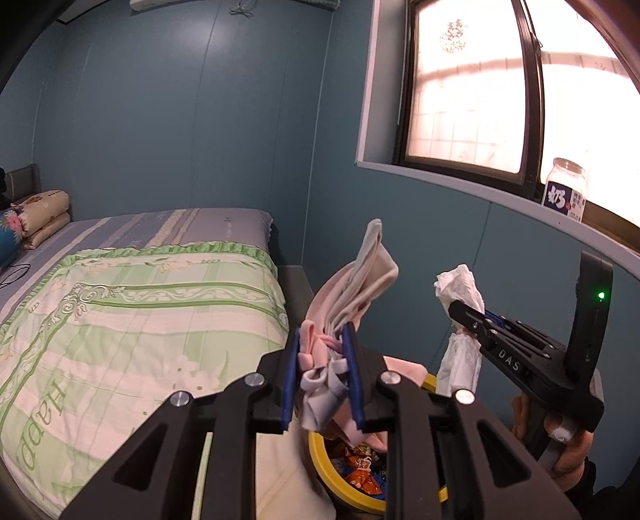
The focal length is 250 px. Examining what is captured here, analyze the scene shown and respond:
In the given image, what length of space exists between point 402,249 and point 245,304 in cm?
44.0

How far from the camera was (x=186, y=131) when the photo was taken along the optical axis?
1.309 metres

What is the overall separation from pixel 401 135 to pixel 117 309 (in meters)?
1.166

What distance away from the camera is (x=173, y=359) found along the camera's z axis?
1.284ft

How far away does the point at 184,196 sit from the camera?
1516mm

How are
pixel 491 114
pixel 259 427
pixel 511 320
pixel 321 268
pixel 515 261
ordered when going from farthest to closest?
pixel 321 268 > pixel 491 114 > pixel 515 261 > pixel 511 320 > pixel 259 427

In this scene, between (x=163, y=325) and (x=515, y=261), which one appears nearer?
(x=515, y=261)

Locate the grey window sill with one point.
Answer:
(461,183)

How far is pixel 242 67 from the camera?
1.189 metres

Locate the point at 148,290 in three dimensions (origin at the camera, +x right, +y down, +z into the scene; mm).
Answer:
(-484, 51, 569)

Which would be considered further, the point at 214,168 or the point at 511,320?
the point at 214,168

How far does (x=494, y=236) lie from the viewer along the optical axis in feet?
1.167

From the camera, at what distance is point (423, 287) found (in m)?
0.565

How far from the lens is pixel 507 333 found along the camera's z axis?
14.9 centimetres

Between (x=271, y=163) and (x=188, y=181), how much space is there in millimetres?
613

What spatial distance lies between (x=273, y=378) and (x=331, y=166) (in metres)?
1.337

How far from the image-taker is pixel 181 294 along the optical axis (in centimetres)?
57.1

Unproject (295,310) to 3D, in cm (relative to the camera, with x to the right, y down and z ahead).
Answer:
(-15.1, 22.7, 146.1)
